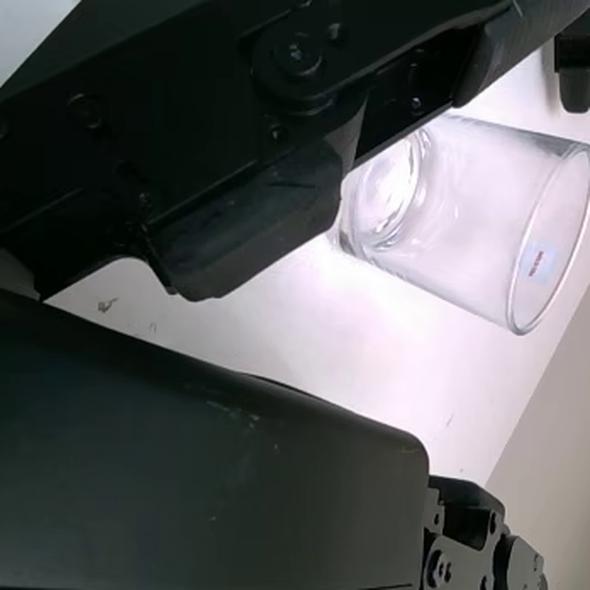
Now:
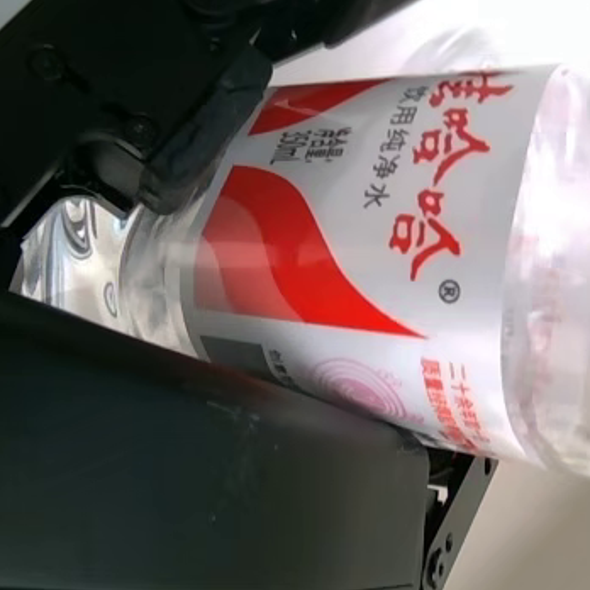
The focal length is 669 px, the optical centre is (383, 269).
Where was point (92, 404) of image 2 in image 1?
on the gripper
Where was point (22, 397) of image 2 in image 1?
on the gripper
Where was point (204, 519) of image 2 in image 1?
on the gripper
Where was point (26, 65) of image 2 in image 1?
on the gripper
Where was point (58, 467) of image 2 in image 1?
on the gripper
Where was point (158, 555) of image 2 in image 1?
on the gripper
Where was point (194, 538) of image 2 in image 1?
on the gripper
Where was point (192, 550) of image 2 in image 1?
on the gripper
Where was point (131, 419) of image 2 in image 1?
on the gripper
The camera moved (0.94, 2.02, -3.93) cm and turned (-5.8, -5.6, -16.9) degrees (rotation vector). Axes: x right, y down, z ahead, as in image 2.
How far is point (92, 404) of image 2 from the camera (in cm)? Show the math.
In image 1: it moves with the camera, so can't triangulate
Depth ≈ 5.7 cm
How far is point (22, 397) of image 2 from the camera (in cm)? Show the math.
In image 1: it moves with the camera, so can't triangulate
Depth ≈ 5.3 cm
